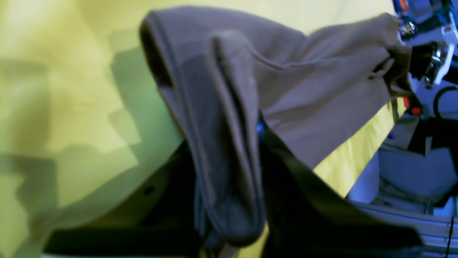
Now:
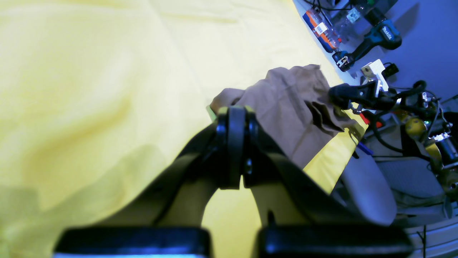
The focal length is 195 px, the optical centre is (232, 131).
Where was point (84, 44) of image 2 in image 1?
out of view
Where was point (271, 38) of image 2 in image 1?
out of view
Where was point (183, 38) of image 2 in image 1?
out of view
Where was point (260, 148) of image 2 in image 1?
on the gripper
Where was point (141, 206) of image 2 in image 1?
on the gripper
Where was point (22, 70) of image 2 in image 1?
out of view
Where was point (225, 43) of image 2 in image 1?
out of view
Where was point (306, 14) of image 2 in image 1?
out of view
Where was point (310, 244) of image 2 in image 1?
on the gripper
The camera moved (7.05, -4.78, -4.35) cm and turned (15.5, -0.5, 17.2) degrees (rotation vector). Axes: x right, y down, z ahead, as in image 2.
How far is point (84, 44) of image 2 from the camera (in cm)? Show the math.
Same point in image 1: out of view, so can't triangulate
Estimated depth ≈ 20.0 cm
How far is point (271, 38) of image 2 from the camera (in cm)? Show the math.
Same point in image 1: out of view, so can't triangulate
Estimated depth ≈ 48.2 cm
